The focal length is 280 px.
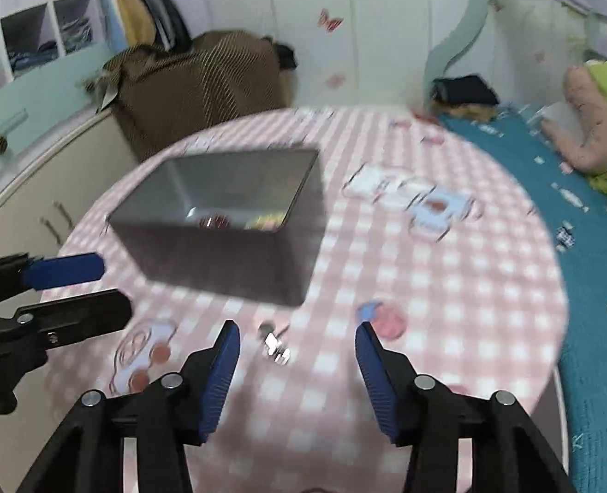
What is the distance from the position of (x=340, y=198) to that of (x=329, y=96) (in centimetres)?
138.6

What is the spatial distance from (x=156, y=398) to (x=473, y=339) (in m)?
0.167

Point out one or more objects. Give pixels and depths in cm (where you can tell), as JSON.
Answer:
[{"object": "small loose trinket", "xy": [275, 347], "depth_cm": 16.3}, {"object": "bed", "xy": [594, 252]}, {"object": "tin", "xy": [222, 229], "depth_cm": 14.4}, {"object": "desk", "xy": [456, 289], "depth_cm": 17.3}]

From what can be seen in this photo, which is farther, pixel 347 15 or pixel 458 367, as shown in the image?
pixel 347 15

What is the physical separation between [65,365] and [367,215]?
291 millimetres

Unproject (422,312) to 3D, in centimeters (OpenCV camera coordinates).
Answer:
(7.5, 4.1, 16.6)

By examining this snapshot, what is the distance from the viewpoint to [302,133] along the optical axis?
0.387 m

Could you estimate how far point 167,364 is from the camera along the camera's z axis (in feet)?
0.523

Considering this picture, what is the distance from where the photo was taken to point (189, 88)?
72.7cm

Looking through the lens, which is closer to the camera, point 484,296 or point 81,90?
point 484,296

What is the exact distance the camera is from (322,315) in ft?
0.575

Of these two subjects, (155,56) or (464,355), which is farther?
(155,56)

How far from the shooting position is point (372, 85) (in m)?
1.322

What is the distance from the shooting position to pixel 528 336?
5.34 inches

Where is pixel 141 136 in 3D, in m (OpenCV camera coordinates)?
(-0.601, -0.421, 0.888)

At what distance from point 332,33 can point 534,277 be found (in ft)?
4.856

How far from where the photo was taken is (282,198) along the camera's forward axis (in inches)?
9.43

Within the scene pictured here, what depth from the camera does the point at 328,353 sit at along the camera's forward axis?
15.6cm
